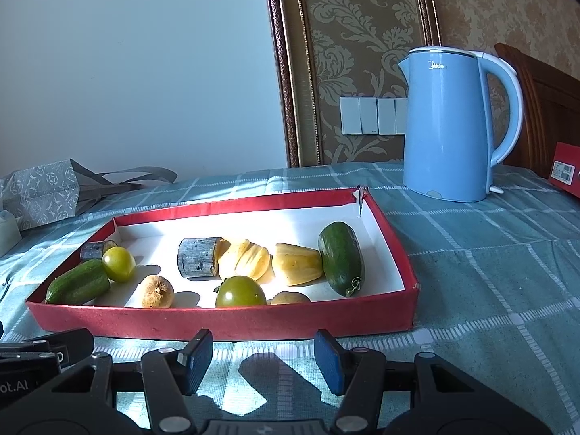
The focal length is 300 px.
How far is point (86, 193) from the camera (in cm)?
52.3
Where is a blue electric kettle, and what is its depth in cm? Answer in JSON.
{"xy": [448, 128], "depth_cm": 33.9}
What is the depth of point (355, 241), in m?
0.229
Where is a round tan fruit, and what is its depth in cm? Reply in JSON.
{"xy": [156, 292], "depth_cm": 21.4}
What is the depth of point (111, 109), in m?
0.657
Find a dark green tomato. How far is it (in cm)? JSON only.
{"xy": [241, 292], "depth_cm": 19.0}
